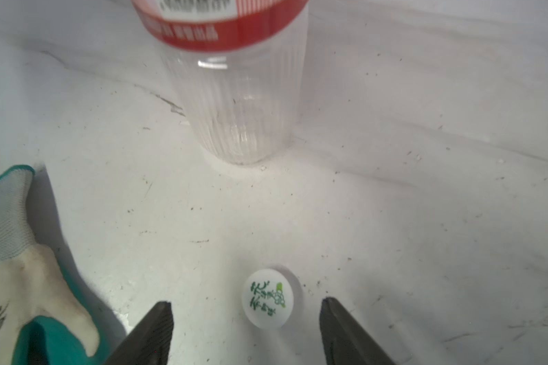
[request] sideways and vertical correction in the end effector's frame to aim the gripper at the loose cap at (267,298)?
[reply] right: 1.2 cm; down: 2.7 cm
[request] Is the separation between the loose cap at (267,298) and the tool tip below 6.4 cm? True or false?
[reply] true
